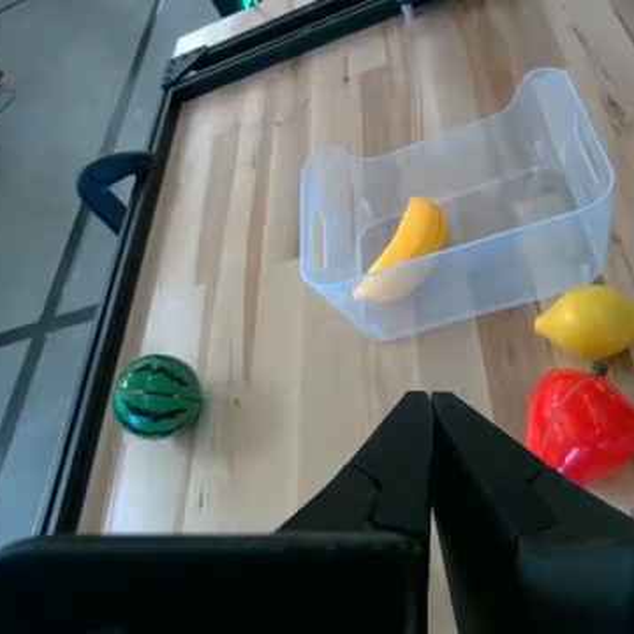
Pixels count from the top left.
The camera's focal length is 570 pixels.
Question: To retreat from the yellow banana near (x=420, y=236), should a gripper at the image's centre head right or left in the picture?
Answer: Left.

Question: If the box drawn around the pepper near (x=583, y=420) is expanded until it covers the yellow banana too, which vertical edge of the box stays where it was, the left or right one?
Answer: Right.

